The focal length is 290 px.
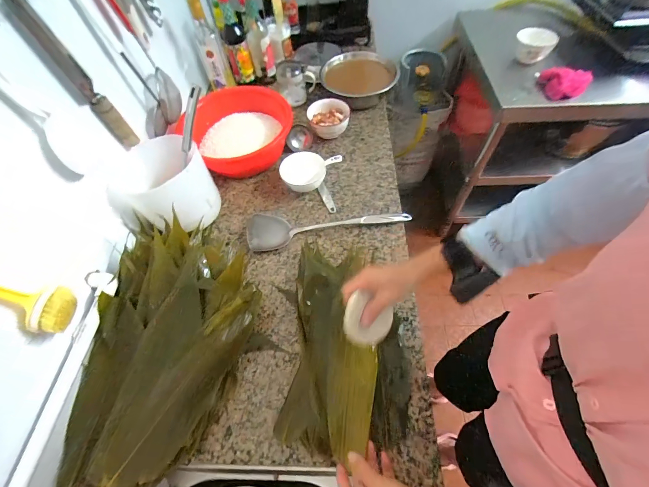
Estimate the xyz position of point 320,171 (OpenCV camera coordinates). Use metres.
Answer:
(-0.010, -0.167, 0.663)

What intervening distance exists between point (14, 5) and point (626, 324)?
2.530 feet

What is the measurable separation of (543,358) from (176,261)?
54.3 cm

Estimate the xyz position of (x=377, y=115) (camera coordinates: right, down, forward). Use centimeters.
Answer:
(15.5, -37.4, 83.8)

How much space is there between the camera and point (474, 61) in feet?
4.007

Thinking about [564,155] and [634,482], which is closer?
[634,482]

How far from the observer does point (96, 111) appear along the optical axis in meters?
0.515

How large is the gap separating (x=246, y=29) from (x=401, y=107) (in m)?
0.672

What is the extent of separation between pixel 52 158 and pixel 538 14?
1.630 m

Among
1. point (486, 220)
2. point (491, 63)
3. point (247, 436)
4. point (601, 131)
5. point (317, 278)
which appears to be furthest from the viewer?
point (491, 63)

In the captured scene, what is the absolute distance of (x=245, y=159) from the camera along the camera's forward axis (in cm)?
65.3

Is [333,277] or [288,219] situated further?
[288,219]

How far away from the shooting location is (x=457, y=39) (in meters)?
1.176

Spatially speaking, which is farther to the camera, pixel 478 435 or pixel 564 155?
pixel 564 155

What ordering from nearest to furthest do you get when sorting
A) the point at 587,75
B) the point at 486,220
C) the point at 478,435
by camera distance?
the point at 486,220 → the point at 478,435 → the point at 587,75

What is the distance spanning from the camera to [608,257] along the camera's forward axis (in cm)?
22.1

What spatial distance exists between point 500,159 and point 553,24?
60.6 cm

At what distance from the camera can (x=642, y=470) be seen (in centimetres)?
18.6

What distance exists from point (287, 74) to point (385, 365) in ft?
2.686

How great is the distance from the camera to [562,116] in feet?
2.857

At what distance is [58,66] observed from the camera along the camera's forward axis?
0.447 metres

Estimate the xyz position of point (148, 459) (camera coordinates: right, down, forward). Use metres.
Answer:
(-0.246, 0.303, 0.401)

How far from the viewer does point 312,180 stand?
65.8 cm
